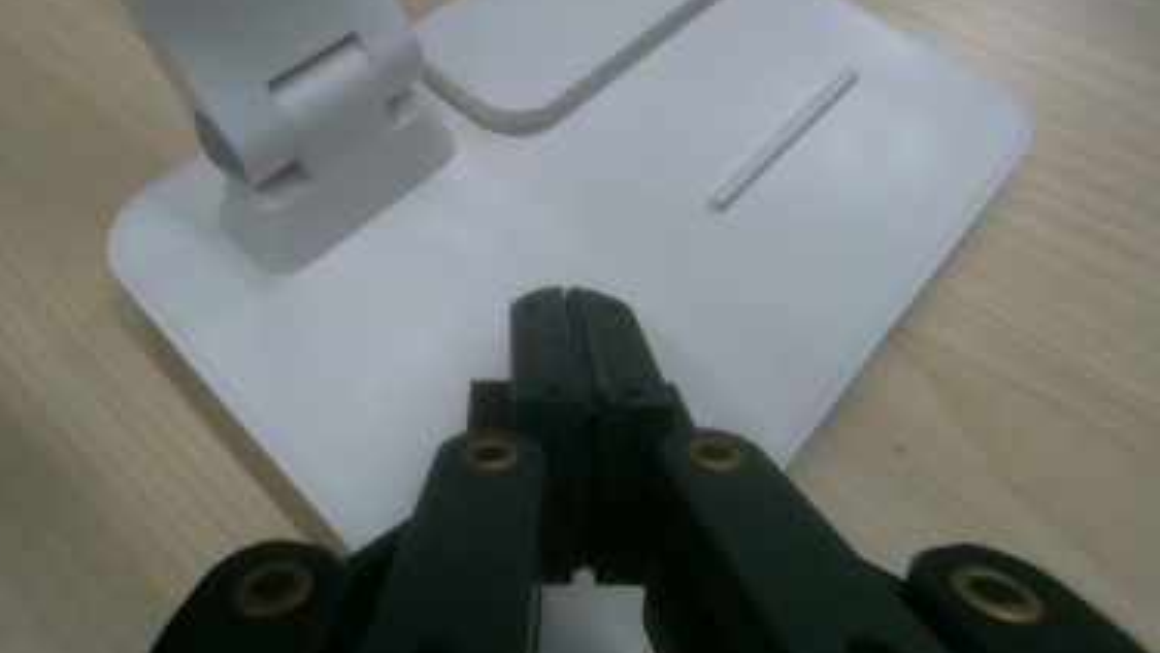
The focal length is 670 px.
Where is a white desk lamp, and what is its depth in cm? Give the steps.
Location: (694, 147)
Edge pixels: (112, 238), (957, 238)
Size in pixels = 957 - 112 = 845 px
Physical size ≈ 16.7 cm
Depth = focal length × physical size / size in pixels = 670 × 16.7 / 845 = 13.2 cm
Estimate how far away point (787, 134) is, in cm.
14.5
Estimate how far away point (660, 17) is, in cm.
15.6
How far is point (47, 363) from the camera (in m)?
0.133
